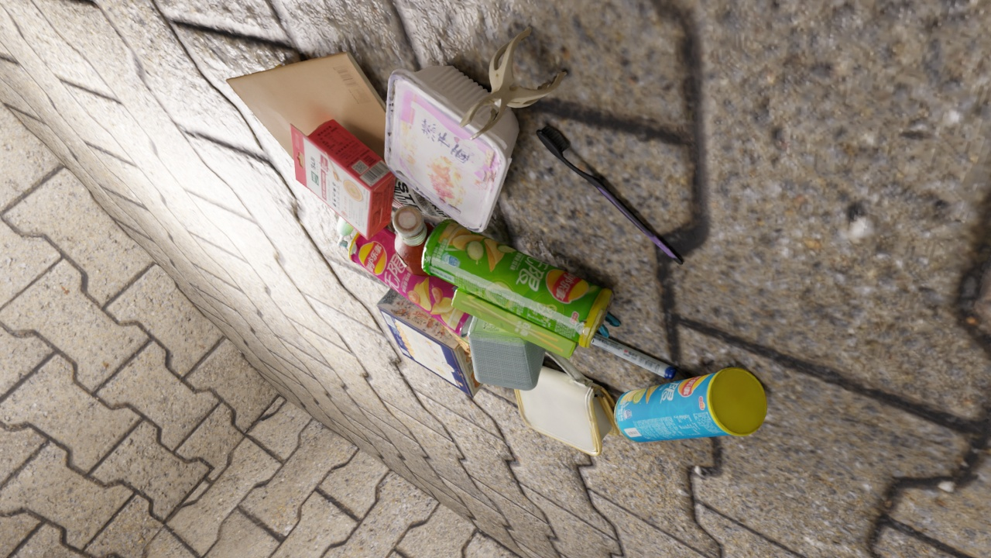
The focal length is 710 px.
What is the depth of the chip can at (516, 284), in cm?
81.5
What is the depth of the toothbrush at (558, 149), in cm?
66.1
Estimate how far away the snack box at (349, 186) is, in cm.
85.0
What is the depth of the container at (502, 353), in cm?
95.3
